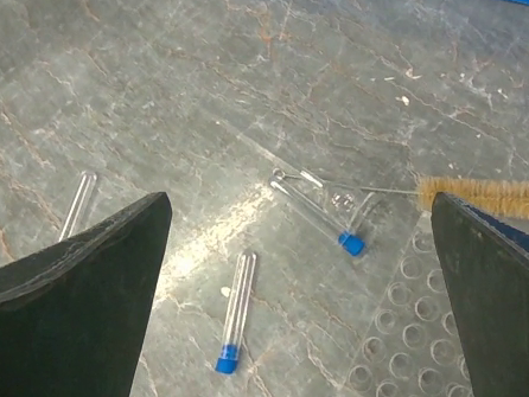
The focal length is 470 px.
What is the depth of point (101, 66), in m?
0.426
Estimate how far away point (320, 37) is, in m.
0.406
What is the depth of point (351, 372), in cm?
31.2
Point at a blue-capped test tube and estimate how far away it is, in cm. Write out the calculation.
Location: (246, 262)
Opposite edges: (225, 372), (248, 251)
Apparent size = sqrt((248 - 225)**2 + (372 - 251)**2) = 123 px
Actual size ~ 8.3 cm
Depth = focal length * actual size / apparent size = 470 * 8.3 / 123 = 31.7 cm
